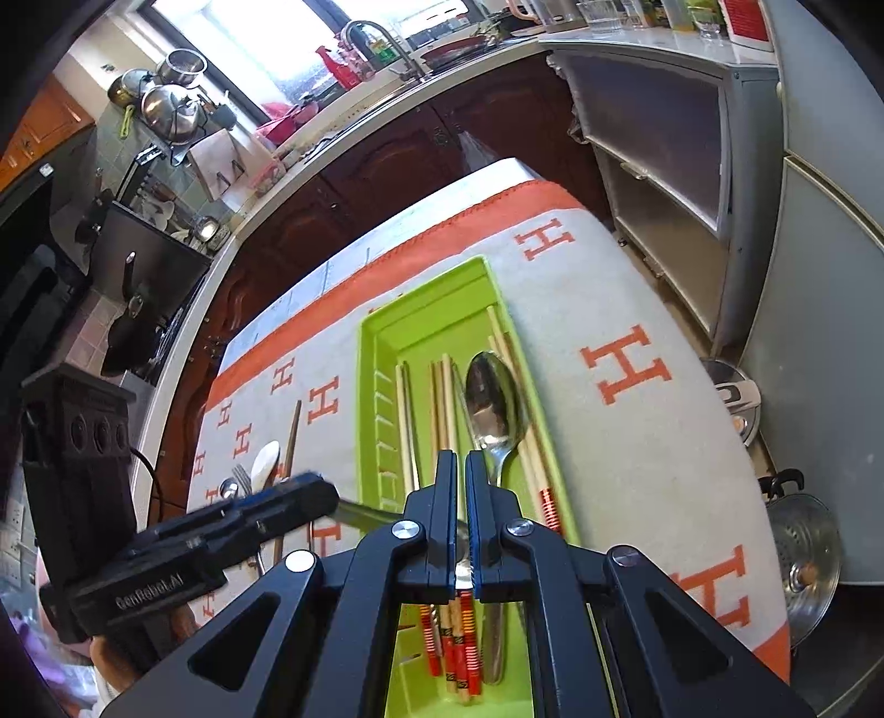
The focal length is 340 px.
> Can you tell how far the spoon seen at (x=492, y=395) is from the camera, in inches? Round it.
8 in
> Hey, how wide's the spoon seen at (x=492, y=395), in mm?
30 mm
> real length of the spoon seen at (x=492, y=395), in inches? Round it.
3 in
